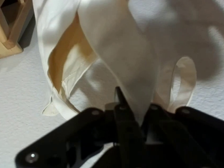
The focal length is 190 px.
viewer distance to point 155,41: 56.4 cm.
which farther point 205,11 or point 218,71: Point 205,11.
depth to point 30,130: 45.0 cm.
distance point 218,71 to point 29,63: 55.7 cm.
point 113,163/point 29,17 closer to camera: Point 113,163.
